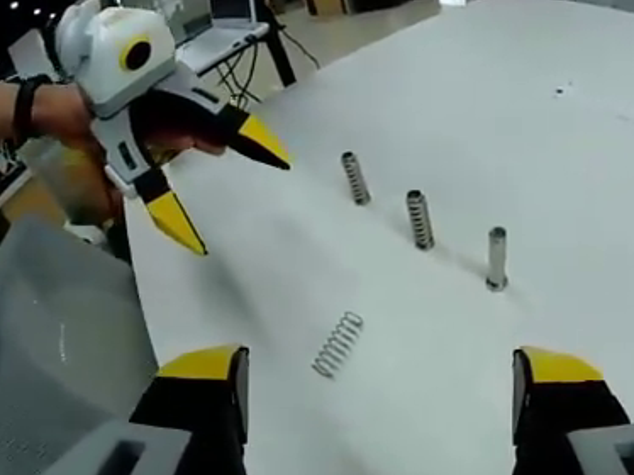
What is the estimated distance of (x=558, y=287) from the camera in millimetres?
222

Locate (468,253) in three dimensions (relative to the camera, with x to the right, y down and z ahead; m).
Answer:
(0.124, 0.015, 0.277)

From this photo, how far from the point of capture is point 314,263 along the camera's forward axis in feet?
1.088

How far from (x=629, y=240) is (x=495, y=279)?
13.0cm

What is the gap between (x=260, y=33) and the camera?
53.0 centimetres

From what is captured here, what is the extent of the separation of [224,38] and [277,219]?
1.417 ft

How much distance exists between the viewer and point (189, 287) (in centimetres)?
37.2

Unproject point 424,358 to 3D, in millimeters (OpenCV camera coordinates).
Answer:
(72, 86, 232)

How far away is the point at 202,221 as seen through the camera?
0.452 m

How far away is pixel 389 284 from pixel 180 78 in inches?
9.34

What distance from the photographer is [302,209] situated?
15.52 inches

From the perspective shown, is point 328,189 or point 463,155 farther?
point 328,189

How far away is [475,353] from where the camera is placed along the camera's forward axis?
8.63 inches

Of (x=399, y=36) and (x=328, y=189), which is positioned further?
(x=399, y=36)

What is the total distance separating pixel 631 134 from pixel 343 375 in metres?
0.403

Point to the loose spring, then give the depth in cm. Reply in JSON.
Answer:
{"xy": [338, 346], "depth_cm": 26.4}

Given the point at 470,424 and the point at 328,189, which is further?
the point at 328,189

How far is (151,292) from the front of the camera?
38.9cm
